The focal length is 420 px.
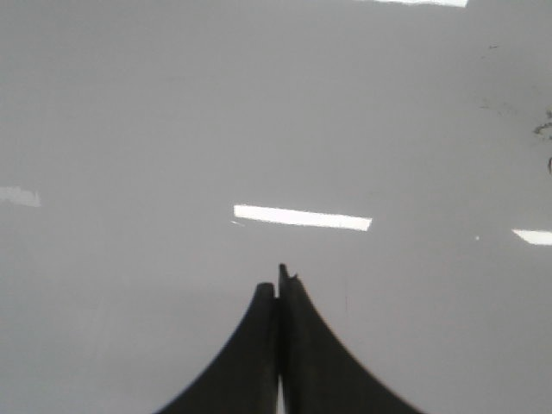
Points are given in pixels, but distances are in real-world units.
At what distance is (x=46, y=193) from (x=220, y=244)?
0.159 meters

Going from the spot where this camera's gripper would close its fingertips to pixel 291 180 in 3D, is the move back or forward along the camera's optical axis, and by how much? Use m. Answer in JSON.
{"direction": "forward", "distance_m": 0.254}

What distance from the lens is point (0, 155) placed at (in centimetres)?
37.6

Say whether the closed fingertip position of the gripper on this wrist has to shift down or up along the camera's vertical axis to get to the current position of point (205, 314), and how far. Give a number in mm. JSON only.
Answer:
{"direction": "down", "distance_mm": 67}

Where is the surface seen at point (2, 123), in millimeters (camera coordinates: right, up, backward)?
(-247, 66, -380)

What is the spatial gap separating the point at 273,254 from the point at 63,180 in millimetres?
195

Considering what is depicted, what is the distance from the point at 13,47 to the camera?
389 mm

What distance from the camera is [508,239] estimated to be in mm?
364

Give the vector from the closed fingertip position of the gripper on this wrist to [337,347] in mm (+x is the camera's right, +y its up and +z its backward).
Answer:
(11, 3, 36)

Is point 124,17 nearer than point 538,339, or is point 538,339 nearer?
point 538,339

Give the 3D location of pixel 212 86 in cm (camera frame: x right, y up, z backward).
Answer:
(-6.0, 10.0, -38.3)

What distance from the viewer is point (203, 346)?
1.164 ft

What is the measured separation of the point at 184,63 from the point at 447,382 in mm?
356

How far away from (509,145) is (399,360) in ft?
0.685

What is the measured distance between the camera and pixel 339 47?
0.385m

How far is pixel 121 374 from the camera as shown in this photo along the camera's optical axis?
0.353m

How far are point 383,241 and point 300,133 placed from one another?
4.68 inches

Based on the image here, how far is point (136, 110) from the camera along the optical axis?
381mm

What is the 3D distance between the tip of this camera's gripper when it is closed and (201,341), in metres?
0.262

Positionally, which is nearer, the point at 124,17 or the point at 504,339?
the point at 504,339

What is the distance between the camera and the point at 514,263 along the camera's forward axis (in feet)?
1.185

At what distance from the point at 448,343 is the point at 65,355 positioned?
318mm

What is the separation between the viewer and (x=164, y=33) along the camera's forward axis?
1.277 ft

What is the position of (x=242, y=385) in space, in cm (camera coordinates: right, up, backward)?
(-0.6, -3.0, -6.9)
